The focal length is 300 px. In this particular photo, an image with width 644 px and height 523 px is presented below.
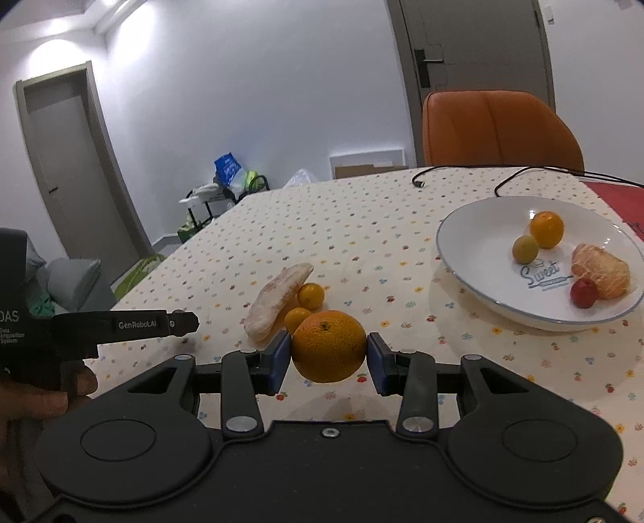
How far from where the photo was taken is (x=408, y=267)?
0.288 m

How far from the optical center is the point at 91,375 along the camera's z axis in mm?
156

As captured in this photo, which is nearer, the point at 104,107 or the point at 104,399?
the point at 104,399

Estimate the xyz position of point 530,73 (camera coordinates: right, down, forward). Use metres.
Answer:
(1.086, -1.051, 1.105)

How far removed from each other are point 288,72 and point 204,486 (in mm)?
1904

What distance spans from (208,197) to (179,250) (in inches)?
65.17

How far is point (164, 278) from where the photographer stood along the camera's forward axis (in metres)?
0.387

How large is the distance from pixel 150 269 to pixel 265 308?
96.06 inches

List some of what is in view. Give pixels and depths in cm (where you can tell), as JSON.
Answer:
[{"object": "white plate", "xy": [475, 250], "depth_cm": 26.5}, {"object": "red mat", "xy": [616, 197]}, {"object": "orange chair", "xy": [499, 129], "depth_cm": 60.3}, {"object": "small red fruit", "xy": [584, 293], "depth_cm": 17.2}, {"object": "green-yellow fruit", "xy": [524, 248], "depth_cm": 23.3}]

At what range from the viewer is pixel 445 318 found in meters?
0.217

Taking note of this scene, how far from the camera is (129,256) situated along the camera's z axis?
7.670ft

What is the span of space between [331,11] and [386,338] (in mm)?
1797

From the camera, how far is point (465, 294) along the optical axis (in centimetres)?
23.3

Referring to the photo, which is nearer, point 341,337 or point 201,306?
point 341,337

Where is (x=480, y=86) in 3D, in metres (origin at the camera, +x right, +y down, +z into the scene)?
(0.805, -0.969, 1.261)

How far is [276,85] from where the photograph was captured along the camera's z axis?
61.75 inches

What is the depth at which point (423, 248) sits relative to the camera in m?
0.309

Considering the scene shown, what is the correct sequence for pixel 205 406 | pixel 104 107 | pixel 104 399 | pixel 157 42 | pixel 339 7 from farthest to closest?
pixel 104 107 > pixel 157 42 > pixel 339 7 > pixel 205 406 > pixel 104 399
